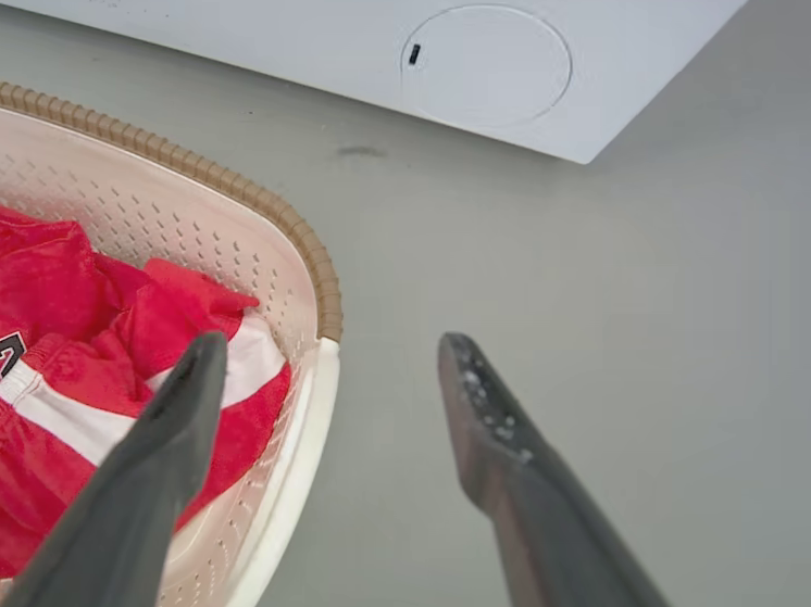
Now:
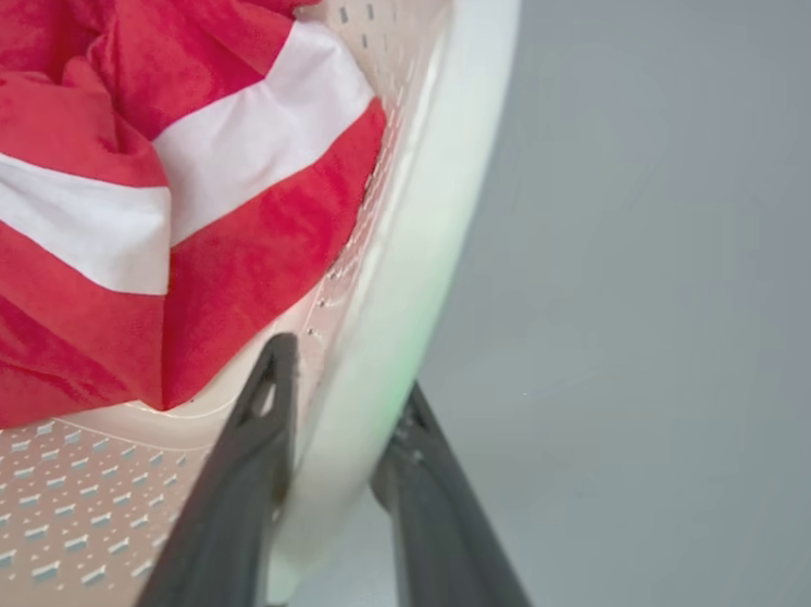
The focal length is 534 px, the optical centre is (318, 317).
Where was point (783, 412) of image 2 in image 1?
[648, 568]
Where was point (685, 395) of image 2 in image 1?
hidden
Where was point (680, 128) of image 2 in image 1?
[516, 336]
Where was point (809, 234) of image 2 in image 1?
[633, 411]
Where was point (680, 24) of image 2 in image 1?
[503, 260]
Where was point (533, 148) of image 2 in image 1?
[404, 357]
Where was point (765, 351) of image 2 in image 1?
[620, 514]
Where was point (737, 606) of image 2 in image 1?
out of view
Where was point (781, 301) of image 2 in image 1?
[623, 469]
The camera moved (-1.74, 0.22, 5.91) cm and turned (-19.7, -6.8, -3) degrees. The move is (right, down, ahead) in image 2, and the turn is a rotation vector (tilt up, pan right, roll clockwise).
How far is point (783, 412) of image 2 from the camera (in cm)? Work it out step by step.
Match in image 1: (648, 568)
Lens distortion: too large to triangulate
Estimated depth ≈ 32.0 cm
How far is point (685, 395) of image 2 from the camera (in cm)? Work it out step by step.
Match in image 1: hidden, so can't triangulate
Estimated depth ≈ 32.3 cm
